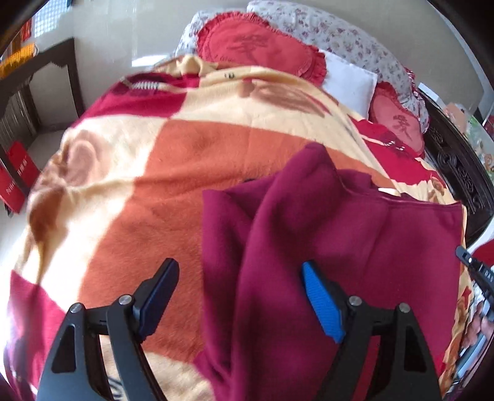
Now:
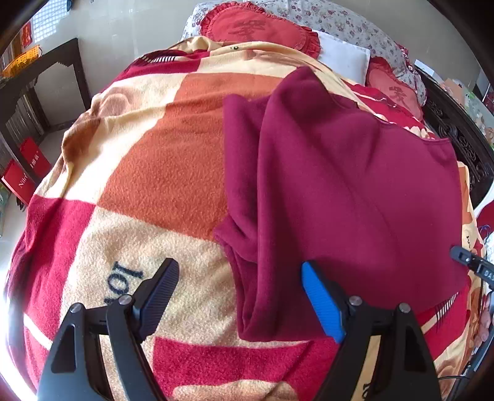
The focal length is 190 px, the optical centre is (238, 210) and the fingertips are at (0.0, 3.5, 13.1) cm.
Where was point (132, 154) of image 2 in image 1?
[100, 249]
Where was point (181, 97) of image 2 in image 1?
[154, 165]
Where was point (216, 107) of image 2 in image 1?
[197, 186]
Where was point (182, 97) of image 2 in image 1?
[154, 166]
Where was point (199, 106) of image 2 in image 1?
[174, 185]
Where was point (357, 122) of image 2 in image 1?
[365, 213]
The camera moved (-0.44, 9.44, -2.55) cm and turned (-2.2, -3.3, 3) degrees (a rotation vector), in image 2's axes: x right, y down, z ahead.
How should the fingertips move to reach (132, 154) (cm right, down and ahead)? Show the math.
Same point in image 1: (100, 249)
Lens distortion: too large to triangulate
Depth by eye ≈ 15.4 cm
Right of the camera ≈ -10.0 cm
Down from the camera ≈ -5.4 cm
From the fingertips = (right, down, depth) − fingertips = (-10.0, -5.4, 15.4) − (0.0, 3.5, 13.1) = (-10.0, -8.9, 2.3) cm
Between the fingers? no
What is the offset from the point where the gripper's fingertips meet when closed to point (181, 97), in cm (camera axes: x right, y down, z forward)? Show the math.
Same point in image 1: (154, 165)
Lens distortion: too large to triangulate
Depth by eye ≈ 19.6 cm
Right of the camera ≈ -7.1 cm
Down from the camera ≈ -14.1 cm
From the fingertips = (right, down, depth) − fingertips = (-7.1, -14.1, 19.6) − (0.0, 3.5, 13.1) = (-7.1, -17.6, 6.5) cm
Between the fingers? no
